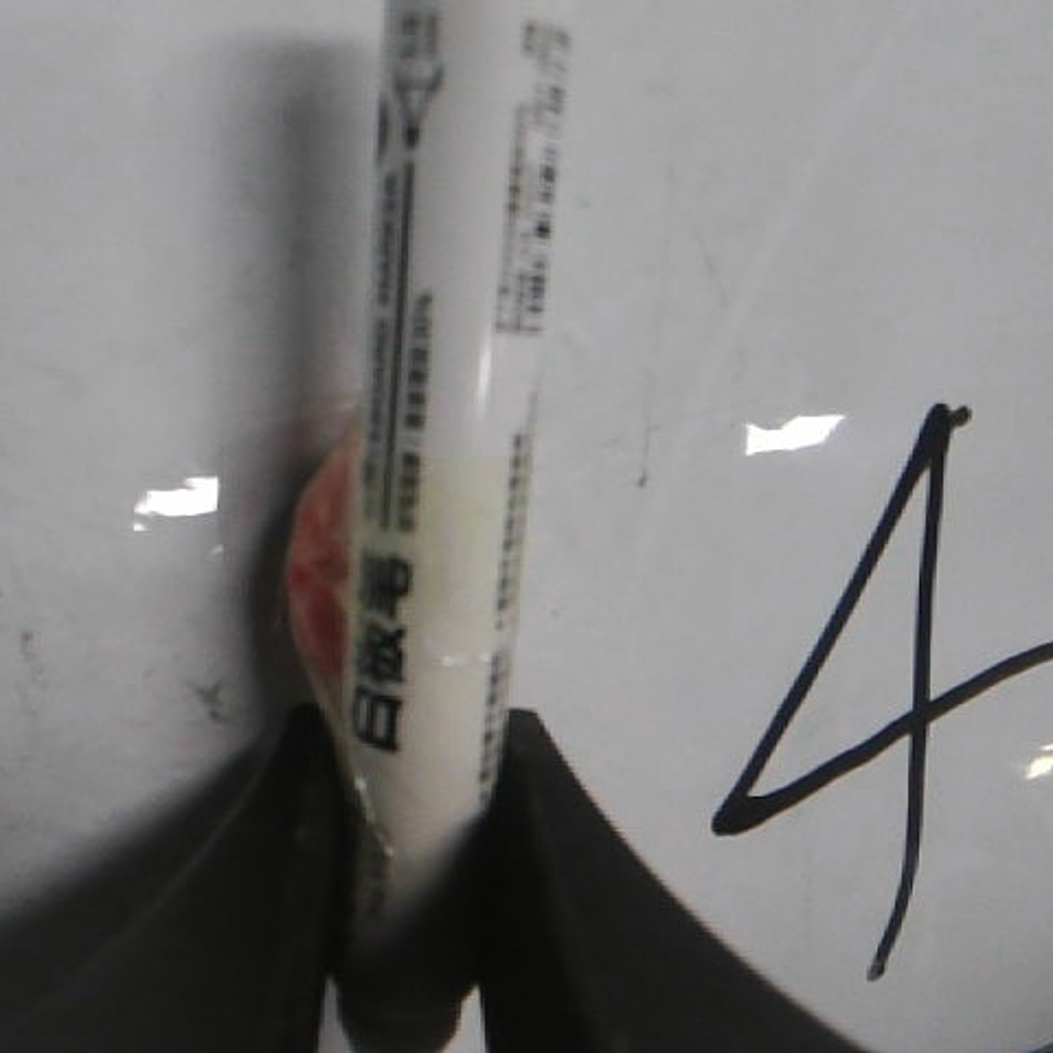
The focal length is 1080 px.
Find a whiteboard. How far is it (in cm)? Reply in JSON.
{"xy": [42, 246], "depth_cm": 9.8}
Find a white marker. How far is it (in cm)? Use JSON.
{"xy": [474, 66], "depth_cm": 9.5}
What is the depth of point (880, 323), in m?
0.14
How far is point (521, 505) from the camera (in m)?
0.11
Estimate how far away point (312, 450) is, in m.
0.11
